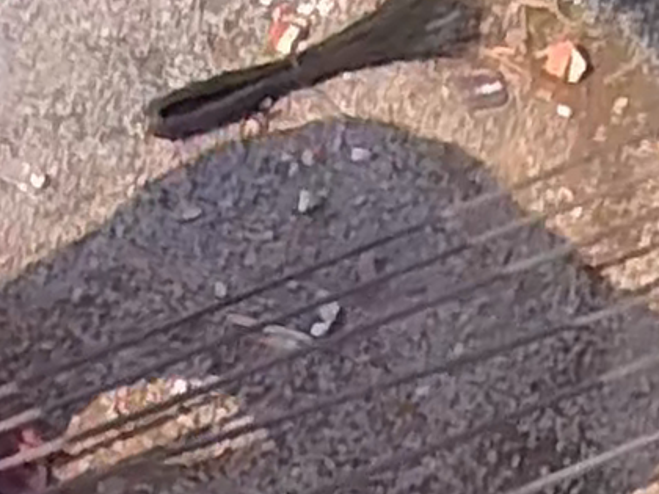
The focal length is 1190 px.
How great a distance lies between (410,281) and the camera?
1483 millimetres

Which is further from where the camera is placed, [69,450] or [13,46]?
[13,46]

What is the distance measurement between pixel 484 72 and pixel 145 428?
0.661 metres

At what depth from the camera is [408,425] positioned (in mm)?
1423

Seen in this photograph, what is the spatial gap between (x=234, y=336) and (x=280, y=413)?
0.360 feet

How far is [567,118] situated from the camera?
1601 millimetres

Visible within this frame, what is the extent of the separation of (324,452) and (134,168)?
0.456 meters

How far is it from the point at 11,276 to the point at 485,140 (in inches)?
25.18

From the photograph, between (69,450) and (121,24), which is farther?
(121,24)

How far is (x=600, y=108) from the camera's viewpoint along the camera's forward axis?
161.1cm

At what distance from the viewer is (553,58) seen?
1639 mm

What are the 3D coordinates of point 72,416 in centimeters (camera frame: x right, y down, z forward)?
(-29.3, 19.3, 137.1)

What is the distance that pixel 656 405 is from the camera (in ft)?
4.719

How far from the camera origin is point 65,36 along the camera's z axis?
1.647 metres

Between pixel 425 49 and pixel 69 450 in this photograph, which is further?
pixel 425 49

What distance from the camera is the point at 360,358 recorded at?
144.4cm

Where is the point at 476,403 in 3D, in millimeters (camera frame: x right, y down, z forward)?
(176, 188, 1440)

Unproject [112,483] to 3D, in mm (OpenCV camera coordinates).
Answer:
(-247, 269, 1371)

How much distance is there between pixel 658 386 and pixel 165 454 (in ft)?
1.946

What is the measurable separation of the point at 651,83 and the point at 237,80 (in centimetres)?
57.1

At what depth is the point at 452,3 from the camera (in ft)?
5.356
